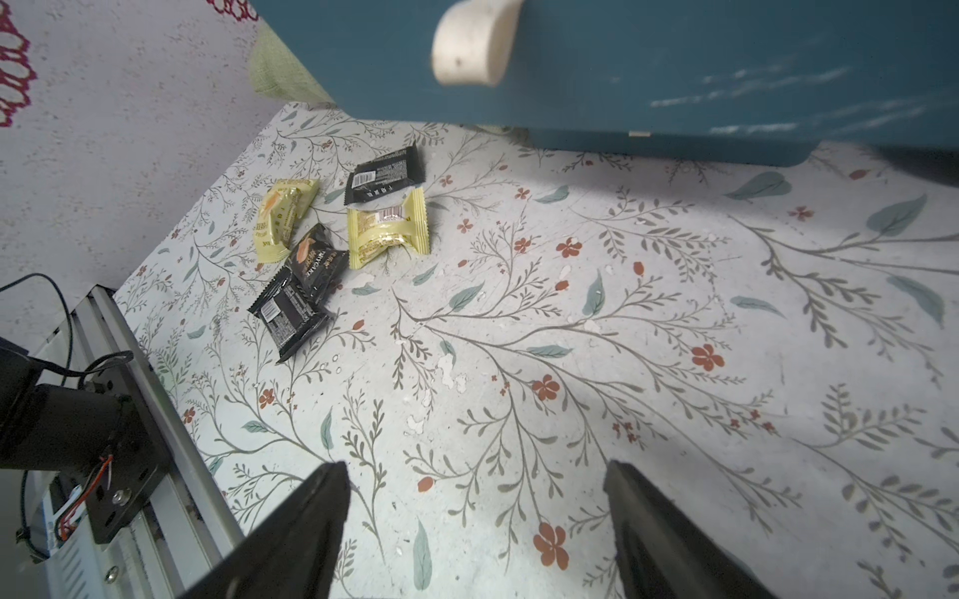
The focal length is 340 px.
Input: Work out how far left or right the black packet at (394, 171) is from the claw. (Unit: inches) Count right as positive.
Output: -3.4
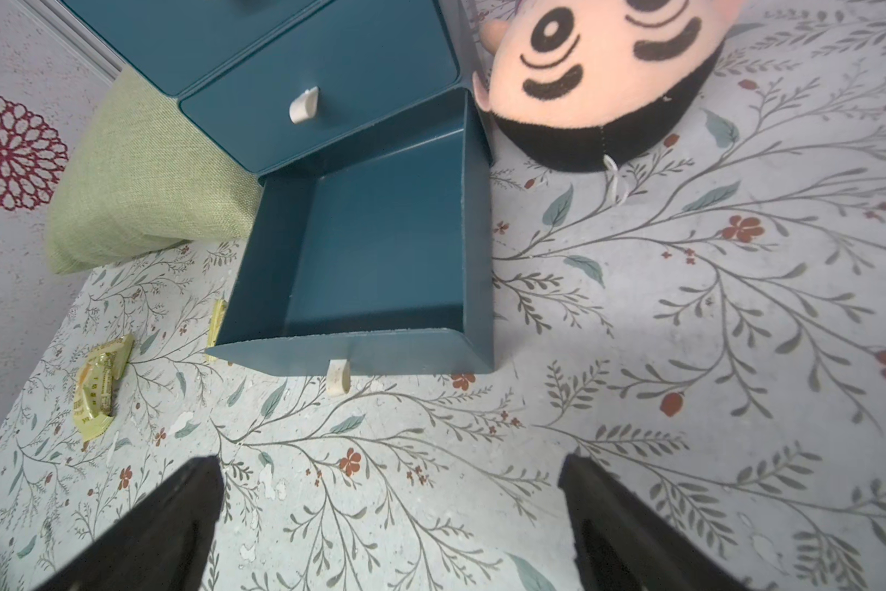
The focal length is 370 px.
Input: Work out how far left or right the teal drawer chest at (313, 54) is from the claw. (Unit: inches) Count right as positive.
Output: -1.9
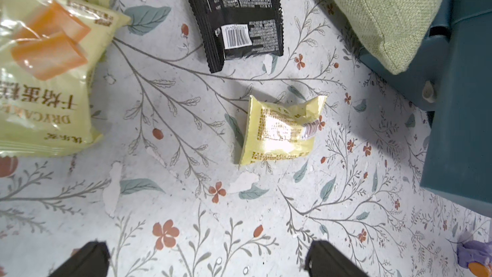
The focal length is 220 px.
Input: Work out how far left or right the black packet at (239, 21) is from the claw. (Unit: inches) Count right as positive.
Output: +0.7
